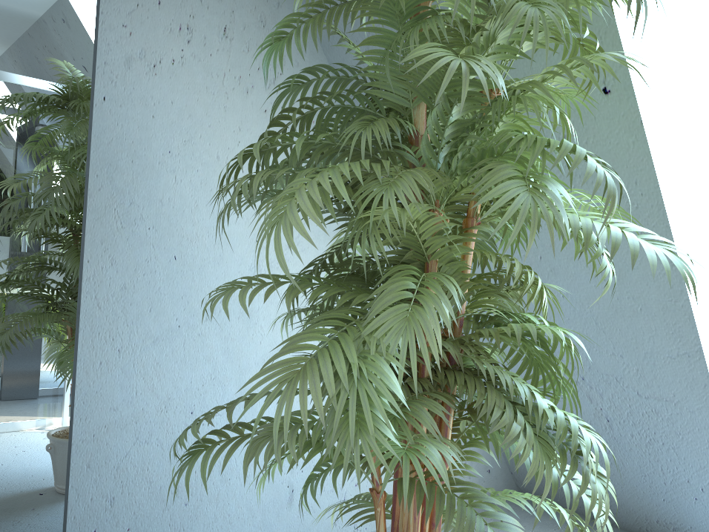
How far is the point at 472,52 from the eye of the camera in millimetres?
1231

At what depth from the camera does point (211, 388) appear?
2.23m

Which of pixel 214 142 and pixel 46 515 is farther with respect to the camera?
pixel 214 142

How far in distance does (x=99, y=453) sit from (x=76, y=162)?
88cm

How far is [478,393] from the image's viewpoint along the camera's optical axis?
122 centimetres

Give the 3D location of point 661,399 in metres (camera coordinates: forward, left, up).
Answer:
(2.34, -1.09, -0.47)

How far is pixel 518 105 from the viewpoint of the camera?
3.81 ft

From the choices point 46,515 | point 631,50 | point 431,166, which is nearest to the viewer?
point 431,166

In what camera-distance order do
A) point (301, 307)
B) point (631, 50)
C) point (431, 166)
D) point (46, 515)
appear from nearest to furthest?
1. point (431, 166)
2. point (631, 50)
3. point (46, 515)
4. point (301, 307)

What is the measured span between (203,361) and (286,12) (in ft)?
4.18

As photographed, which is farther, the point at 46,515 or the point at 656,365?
the point at 656,365

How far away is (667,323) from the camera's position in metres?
2.13

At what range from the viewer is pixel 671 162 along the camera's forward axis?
75.5 inches

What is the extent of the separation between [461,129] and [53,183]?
1236 mm

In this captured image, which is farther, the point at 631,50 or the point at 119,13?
the point at 119,13

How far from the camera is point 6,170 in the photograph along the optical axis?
183 centimetres

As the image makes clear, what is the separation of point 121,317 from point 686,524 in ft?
7.57

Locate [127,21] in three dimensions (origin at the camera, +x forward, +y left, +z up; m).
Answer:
(2.01, 0.69, 0.75)

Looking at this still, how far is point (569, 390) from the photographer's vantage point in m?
1.49

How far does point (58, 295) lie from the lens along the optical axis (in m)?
1.92

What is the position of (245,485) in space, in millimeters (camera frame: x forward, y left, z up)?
(2328, 387, -781)

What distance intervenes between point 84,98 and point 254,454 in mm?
1284

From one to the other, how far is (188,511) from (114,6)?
1.63m
